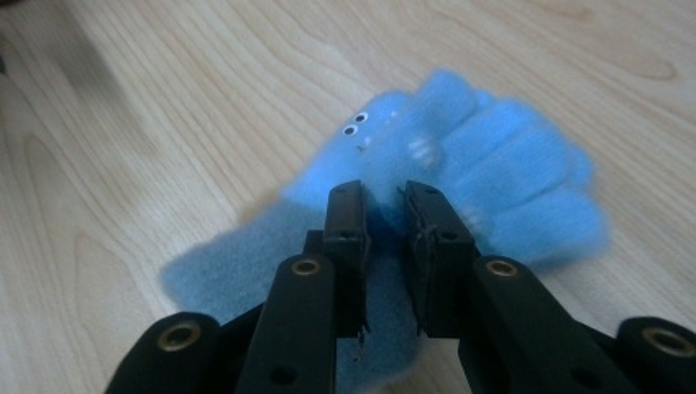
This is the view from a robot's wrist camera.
Can you estimate how far the point at (x=179, y=145) is from the blue fleece glove seen at (x=458, y=173)?
Around 4.5 inches, point to point.
Can you estimate how far the point at (x=141, y=225) is from the point at (x=627, y=214)?
Around 7.0 inches, point to point.
Can you estimate how far the point at (x=430, y=114) is from the point at (x=526, y=183)?
Around 1.4 inches, point to point.
Can you estimate how far the point at (x=306, y=322) is from the point at (x=187, y=271)?
Around 2.8 inches, point to point.
Camera distance of the blue fleece glove seen at (x=458, y=173)?
Estimated at 4.2 inches.
Estimate the distance from the camera to the point at (x=306, y=322).
Estimated at 2.2 inches.
Answer this for the image: the point at (x=627, y=214) closer to the camera than the point at (x=526, y=183)? Write 1 for yes and 0 for no.
0
please estimate depth for the point at (x=141, y=225)
The depth is 5.4 inches.
